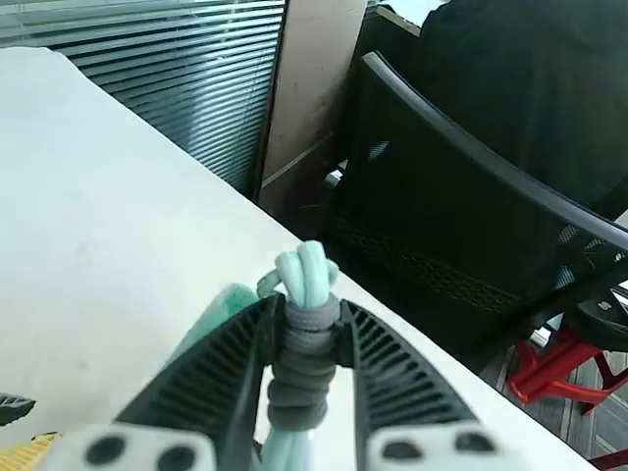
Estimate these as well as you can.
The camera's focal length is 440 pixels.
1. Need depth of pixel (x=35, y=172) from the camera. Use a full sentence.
The distance between the camera and pixel (x=35, y=172) comes out to 50.9 centimeters.
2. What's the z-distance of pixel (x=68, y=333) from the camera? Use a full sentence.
From the viewpoint of this photo, pixel (x=68, y=333) is 40.2 centimeters away.
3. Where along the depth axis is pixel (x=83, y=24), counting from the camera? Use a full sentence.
Looking through the camera, pixel (x=83, y=24) is about 73.2 centimeters away.
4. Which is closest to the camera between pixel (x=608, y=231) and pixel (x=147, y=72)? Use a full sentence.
Depth-wise, of pixel (x=608, y=231) and pixel (x=147, y=72), the nearer is pixel (x=608, y=231).
